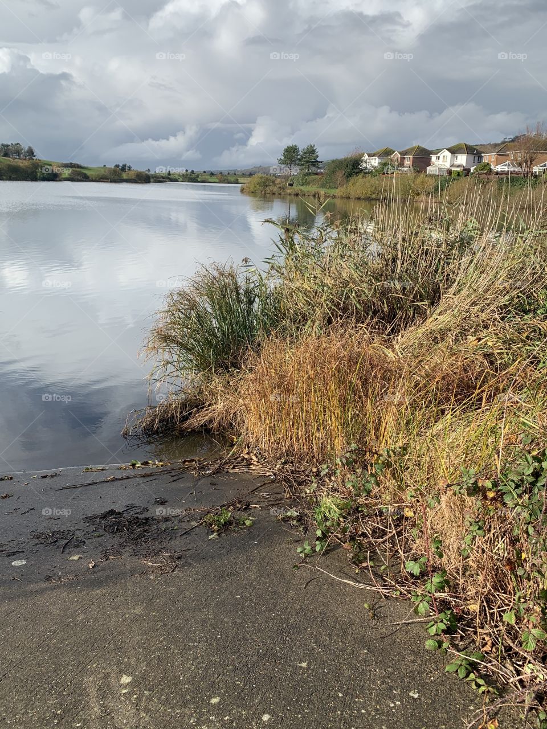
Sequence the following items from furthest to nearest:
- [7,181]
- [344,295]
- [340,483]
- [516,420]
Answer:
[7,181] → [344,295] → [340,483] → [516,420]

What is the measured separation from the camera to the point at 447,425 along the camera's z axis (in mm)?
3834

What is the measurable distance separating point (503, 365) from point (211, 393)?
3.67 meters

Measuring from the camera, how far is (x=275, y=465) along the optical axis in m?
5.54

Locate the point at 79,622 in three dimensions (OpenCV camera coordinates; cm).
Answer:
(-105, 140, 301)

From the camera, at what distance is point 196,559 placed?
147 inches

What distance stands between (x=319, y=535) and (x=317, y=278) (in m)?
4.65

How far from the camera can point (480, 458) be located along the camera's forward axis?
130 inches

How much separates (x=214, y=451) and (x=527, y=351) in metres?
3.58

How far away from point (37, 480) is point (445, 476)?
14.2 ft

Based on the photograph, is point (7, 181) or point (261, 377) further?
point (7, 181)

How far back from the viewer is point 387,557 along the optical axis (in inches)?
140

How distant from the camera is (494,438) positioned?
11.0ft

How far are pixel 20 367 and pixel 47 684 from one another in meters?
8.58

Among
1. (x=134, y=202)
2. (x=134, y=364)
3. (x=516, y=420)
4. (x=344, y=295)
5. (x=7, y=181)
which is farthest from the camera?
(x=7, y=181)

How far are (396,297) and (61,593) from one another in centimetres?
556

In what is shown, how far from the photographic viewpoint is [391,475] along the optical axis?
155 inches

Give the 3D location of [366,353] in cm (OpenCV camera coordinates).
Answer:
(88, -10, 526)

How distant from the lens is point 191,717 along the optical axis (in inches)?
93.7

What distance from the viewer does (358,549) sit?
12.1ft

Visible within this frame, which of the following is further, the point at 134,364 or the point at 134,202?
the point at 134,202

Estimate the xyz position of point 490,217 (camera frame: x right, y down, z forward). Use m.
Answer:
(3.45, -2.33, 8.83)

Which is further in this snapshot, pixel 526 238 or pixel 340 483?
pixel 526 238
